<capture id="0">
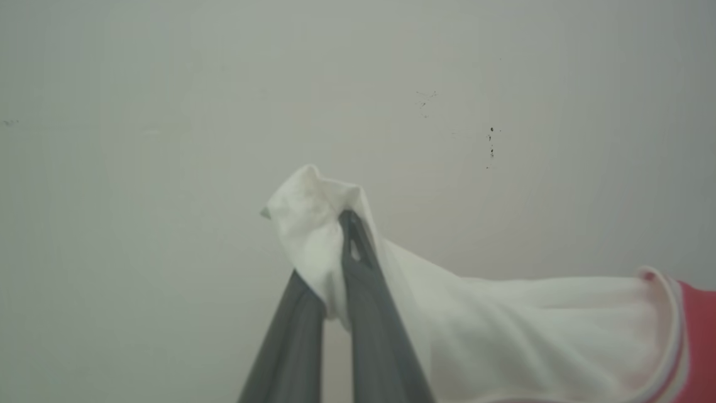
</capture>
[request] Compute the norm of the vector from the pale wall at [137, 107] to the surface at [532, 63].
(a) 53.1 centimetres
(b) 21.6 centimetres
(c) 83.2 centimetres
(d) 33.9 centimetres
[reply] a
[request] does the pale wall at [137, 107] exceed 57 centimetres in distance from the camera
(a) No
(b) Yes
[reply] a
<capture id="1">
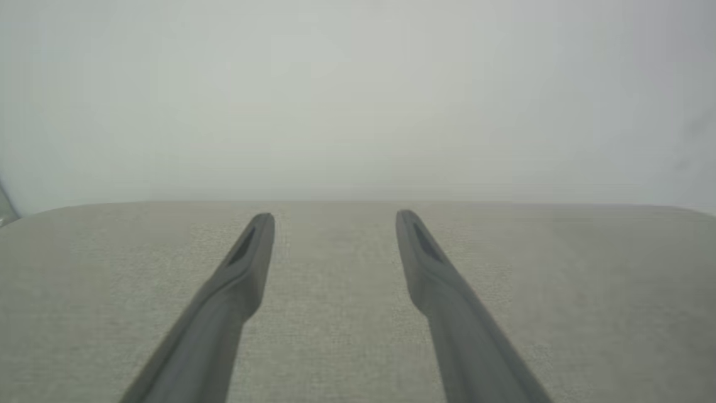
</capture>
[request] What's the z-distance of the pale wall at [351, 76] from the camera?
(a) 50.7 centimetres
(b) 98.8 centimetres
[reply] a
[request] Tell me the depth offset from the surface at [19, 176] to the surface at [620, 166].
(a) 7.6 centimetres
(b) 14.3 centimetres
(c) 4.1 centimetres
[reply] b
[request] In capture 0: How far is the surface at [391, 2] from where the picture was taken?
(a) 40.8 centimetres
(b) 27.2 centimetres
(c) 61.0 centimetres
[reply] a
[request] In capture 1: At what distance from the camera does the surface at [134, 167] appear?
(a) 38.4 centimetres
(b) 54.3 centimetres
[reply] b
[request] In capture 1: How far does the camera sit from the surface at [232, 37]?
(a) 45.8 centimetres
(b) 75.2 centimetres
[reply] a
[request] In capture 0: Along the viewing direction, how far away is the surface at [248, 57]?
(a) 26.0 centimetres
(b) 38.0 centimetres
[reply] b
